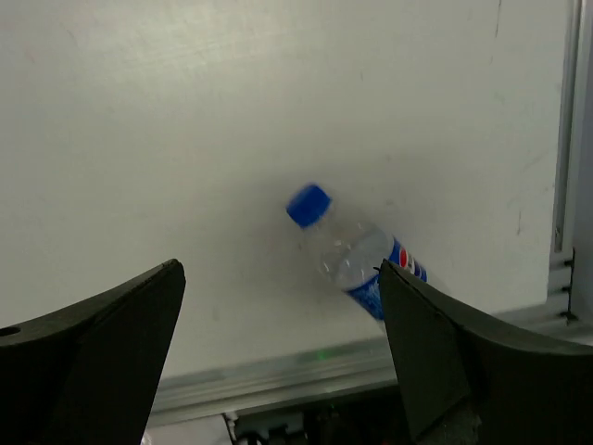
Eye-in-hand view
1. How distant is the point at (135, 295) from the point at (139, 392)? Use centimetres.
3.0 cm
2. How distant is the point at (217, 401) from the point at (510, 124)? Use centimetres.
36.4 cm
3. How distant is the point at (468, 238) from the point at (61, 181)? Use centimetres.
34.2 cm
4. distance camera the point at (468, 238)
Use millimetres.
324 mm
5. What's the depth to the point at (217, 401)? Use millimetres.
351 mm
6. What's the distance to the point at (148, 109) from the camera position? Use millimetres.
269 mm
